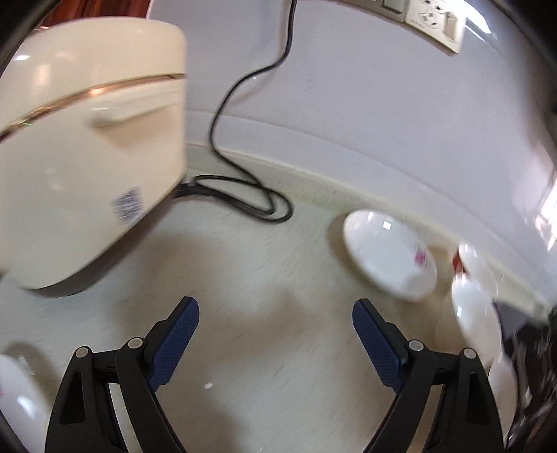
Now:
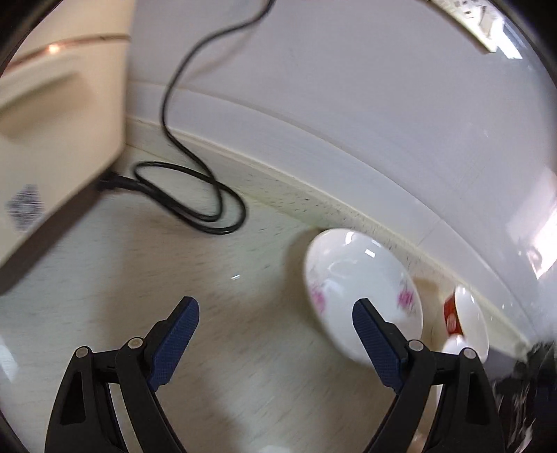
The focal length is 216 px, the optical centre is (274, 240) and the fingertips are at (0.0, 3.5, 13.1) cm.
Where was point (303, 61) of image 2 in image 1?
[316, 87]
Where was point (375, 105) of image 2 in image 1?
[374, 114]
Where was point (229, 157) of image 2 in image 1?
[268, 166]
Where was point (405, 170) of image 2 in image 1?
[404, 161]
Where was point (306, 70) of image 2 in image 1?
[319, 94]
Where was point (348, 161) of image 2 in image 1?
[360, 159]
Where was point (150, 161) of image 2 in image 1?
[205, 175]
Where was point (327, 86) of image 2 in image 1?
[337, 104]
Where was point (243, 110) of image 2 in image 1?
[276, 130]
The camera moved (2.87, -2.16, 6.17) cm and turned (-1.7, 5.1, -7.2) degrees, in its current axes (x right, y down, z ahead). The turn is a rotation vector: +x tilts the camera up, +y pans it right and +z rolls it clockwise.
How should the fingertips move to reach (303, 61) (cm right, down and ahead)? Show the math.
In image 1: (316, 87)
Lens distortion: too large to triangulate
Depth by eye: about 13.9 cm
Right of the camera: about 2.5 cm
Down from the camera: about -15.5 cm
From the fingertips = (right, down, depth) - fingertips = (2.5, -15.5, 13.9) - (0.0, 3.5, 13.1) = (2.5, -19.0, 0.8) cm
Between the fingers? no
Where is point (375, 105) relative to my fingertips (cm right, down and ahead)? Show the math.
In image 1: (374, 114)
Lens distortion: large, but it has little effect on this depth
Without the rotation = (374, 114) rotated by (1.7, -5.1, 7.2) degrees = (368, 123)
Disparity in y = 123 - 105 = 18 px
Pixels from centre = 123 - 240 = -117 px
Depth = (focal length * move down - pixels from centre * move ahead) / disparity = (216 * (-2.16) - (-117) * 6.17) / 18 = (-466.56 - (-721.89)) / 18 = 255.33 / 18 = 14.2 cm
Right of the camera: about 8.5 cm
Down from the camera: about -11.4 cm
From the fingertips = (right, down, depth) - fingertips = (8.5, -11.4, 14.2) - (0.0, 3.5, 13.1) = (8.5, -14.9, 1.1) cm
Between the fingers? no
